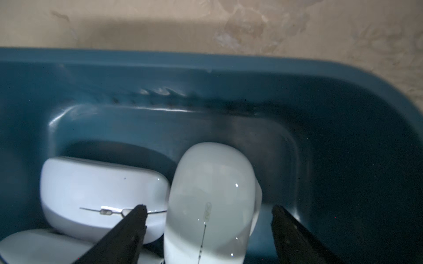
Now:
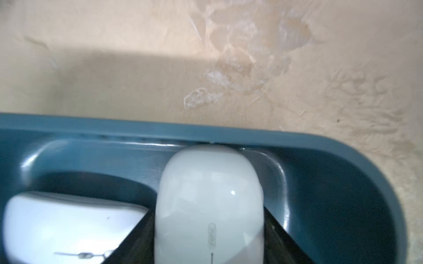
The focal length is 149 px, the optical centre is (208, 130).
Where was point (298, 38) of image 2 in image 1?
out of view
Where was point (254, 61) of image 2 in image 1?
[267, 20]
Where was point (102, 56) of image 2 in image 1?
[115, 25]
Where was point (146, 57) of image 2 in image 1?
[156, 24]
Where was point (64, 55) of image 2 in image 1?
[83, 26]
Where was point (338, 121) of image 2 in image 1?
hidden
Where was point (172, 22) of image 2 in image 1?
out of view
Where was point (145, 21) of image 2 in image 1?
out of view
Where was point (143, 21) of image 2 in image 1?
out of view
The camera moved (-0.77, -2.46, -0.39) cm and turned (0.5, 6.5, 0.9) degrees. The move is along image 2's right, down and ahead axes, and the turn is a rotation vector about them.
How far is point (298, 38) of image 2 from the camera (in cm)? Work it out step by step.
Match in image 1: out of view, so can't triangulate
Depth by eye ≈ 12.2 cm
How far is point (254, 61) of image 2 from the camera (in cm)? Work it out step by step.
Match in image 1: (267, 20)
Lens distortion: small, but non-square pixels can throw off triangulation
Depth by eye ≈ 12.2 cm
